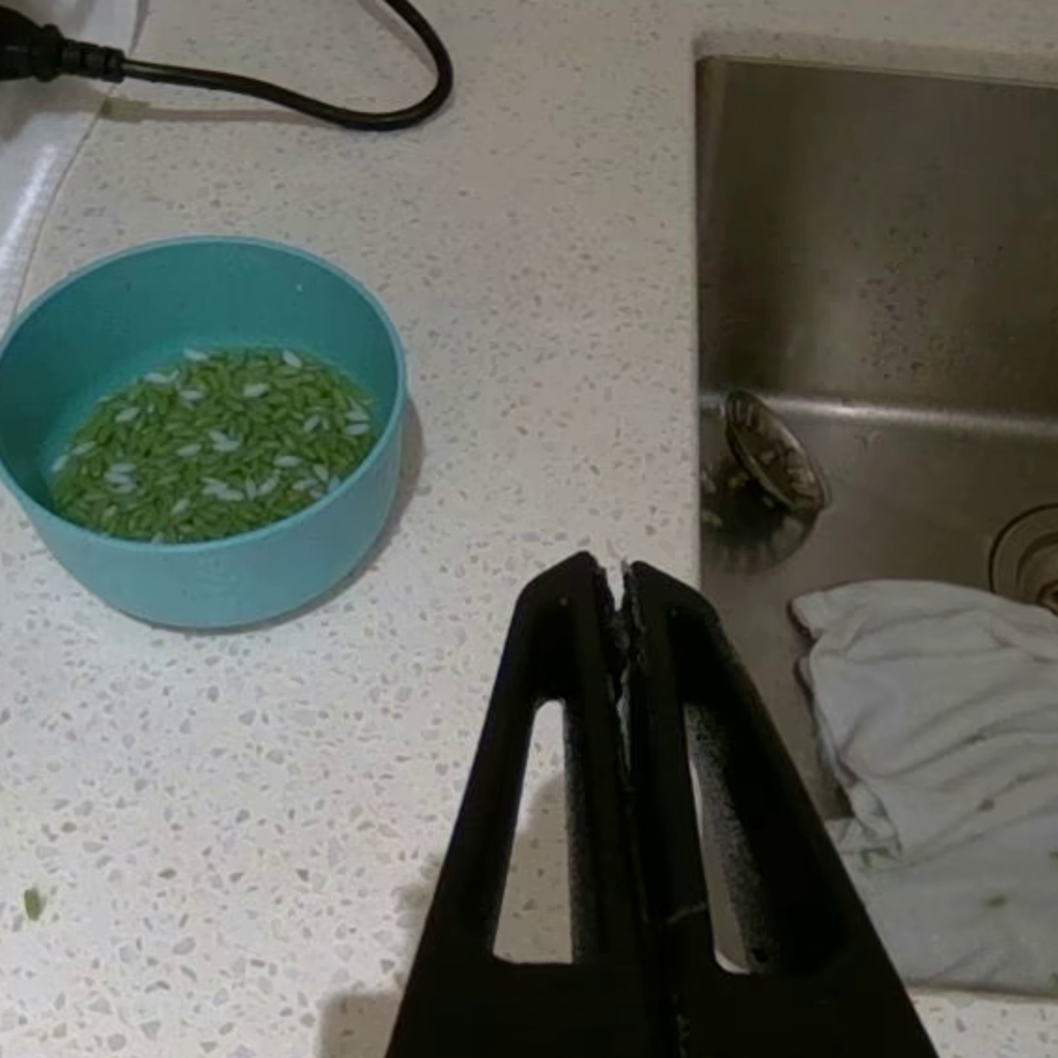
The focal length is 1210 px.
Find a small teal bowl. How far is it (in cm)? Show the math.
Pixel: (208, 292)
Edges: (193, 238), (193, 629)
Apparent size = 629 − 238 = 391 px
Actual size ≈ 11.4 cm
Depth = focal length × actual size / apparent size = 1210 × 11.4 / 391 = 35.3 cm
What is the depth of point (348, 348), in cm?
35.9
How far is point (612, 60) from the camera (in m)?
0.47
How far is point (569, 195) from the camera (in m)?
0.44
